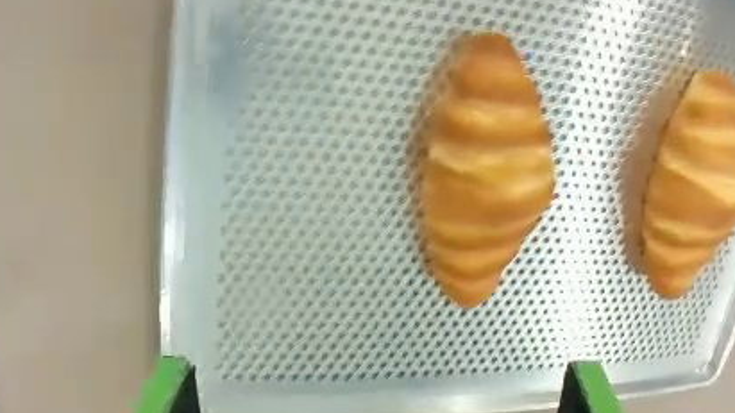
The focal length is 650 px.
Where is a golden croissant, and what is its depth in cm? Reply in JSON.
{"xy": [487, 147], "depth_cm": 30.2}
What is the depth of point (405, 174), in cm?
34.2
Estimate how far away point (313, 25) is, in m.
0.30
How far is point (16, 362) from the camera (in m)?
0.33
